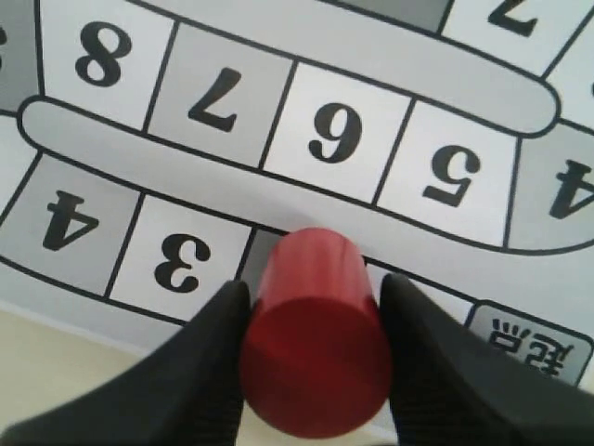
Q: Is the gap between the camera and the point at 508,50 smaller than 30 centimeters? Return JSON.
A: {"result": true}
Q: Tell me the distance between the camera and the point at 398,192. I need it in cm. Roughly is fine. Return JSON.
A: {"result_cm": 18}
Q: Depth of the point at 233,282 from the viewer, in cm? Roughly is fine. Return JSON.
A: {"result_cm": 11}
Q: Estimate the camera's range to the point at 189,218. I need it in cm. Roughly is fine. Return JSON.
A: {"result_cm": 18}
